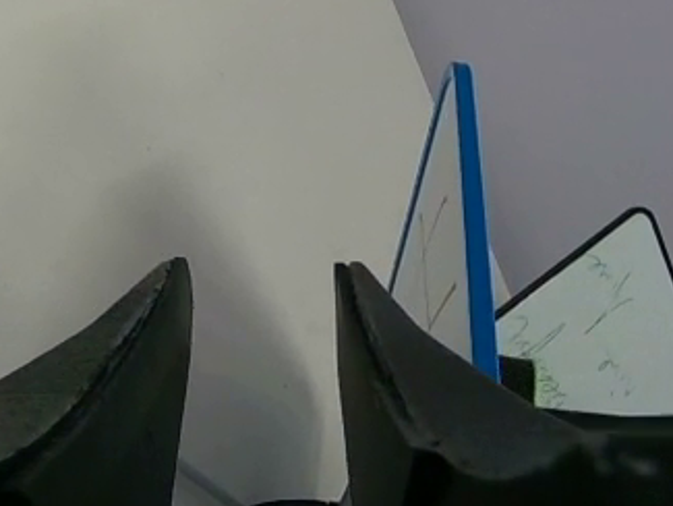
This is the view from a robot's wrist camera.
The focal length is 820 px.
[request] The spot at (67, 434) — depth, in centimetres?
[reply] 7.4
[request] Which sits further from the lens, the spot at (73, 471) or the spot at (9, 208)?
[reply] spot at (9, 208)
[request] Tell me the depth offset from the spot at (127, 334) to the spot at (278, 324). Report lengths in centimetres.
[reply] 30.6
